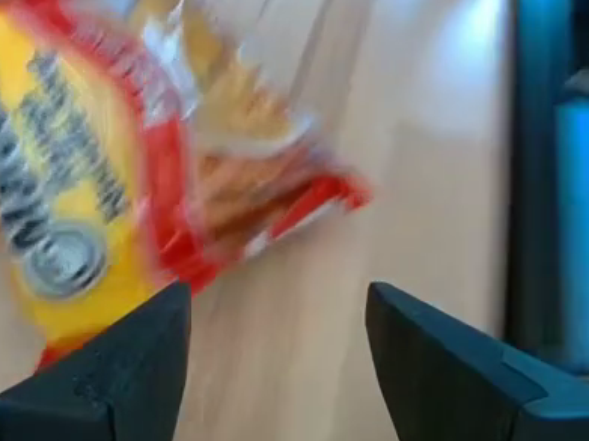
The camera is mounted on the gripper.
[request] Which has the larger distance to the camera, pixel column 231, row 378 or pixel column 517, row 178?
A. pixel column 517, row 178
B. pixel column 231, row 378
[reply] A.
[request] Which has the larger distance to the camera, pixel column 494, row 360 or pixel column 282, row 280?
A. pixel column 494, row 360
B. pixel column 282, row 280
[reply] B.
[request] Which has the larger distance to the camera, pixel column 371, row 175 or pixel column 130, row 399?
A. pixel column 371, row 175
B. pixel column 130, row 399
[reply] A.
